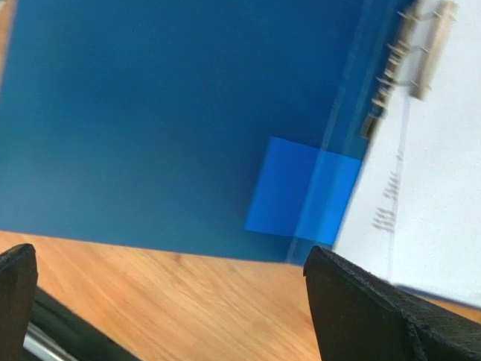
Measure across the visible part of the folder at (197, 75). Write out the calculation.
Actual size ≈ 28.0 cm
Edge pixels: (7, 52), (382, 98)
Size in the image = sqrt((382 - 7)^2 + (98 - 52)^2) = 378 px
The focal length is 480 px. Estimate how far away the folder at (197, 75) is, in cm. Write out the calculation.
Depth = focal length * actual size / size in the image = 480 * 28.0 / 378 = 35.6 cm
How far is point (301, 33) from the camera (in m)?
0.355
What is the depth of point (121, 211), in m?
0.374
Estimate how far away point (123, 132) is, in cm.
36.2
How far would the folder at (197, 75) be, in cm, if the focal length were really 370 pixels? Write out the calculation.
Depth = focal length * actual size / size in the image = 370 * 28.0 / 378 = 27.4 cm
